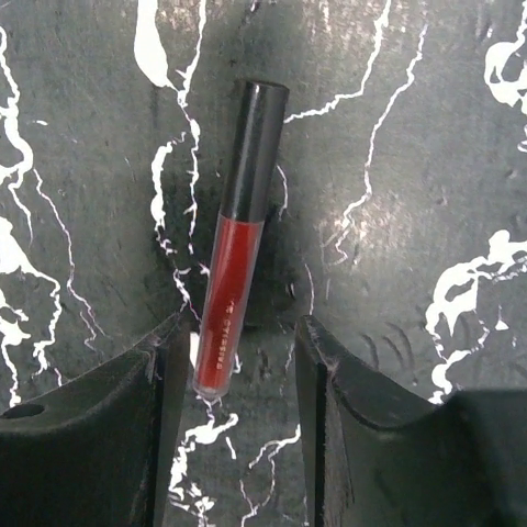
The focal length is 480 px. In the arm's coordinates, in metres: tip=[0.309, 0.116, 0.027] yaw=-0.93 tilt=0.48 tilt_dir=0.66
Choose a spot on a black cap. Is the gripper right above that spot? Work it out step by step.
Black cap: at (261, 114)
Spot straight below the gripper: (239, 318)
Gap right in the picture ≈ 0.007 m
Gap up in the picture ≈ 0.062 m
Picture right, in the arm's axes = (cos(yaw), sin(yaw)) = (cos(-0.93), sin(-0.93)) = (0.598, -0.802)
Picture up, in the arm's axes = (-sin(yaw), cos(yaw)) = (0.802, 0.598)
Move = gap right × picture right + gap up × picture up = 0.007 × (0.598, -0.802) + 0.062 × (0.802, 0.598) = (0.054, 0.031) m
New position = tip + move = (0.309, 0.116) + (0.054, 0.031) = (0.363, 0.147) m
Length of the move = √(0.054² + 0.031²) = 0.062 m
Lined up (within 0.02 m)? 0.062 ≥ 0.02, so no
